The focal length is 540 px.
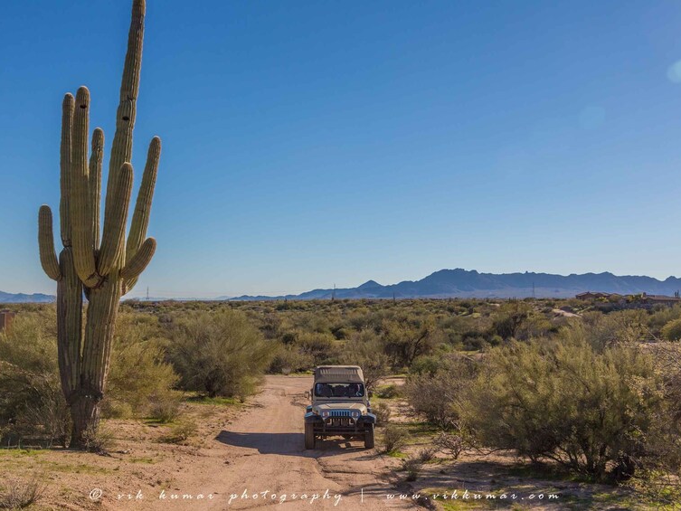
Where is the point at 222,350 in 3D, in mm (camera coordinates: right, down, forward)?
(-4602, 3690, 20956)

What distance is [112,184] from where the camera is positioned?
422 inches

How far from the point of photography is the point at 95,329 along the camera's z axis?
10546 mm

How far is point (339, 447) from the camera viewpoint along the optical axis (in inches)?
505

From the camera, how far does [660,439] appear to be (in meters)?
6.94

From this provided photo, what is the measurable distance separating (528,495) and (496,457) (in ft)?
10.3

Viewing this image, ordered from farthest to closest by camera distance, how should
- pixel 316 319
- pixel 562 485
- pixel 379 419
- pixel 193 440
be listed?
pixel 316 319 → pixel 379 419 → pixel 193 440 → pixel 562 485

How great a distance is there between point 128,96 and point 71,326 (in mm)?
4832

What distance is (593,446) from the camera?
9.19 meters

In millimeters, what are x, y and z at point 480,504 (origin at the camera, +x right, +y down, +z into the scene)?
(2081, 3701, 8156)

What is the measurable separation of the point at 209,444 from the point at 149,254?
4.87 meters

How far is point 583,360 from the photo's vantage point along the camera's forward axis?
9.59 meters

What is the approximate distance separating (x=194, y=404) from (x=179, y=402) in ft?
7.07

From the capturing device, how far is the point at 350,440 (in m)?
13.2

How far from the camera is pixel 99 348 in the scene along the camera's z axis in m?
10.6

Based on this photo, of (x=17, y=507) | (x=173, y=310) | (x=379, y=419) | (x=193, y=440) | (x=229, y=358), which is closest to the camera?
(x=17, y=507)

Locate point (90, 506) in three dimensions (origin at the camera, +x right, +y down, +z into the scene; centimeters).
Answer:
(-333, 335, 714)

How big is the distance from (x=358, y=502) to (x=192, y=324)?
53.1 ft

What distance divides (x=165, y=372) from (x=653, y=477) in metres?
12.0

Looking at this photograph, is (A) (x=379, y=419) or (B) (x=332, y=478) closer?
(B) (x=332, y=478)

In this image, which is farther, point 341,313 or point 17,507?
point 341,313

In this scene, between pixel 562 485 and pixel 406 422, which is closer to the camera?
pixel 562 485

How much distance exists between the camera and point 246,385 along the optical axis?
2085cm
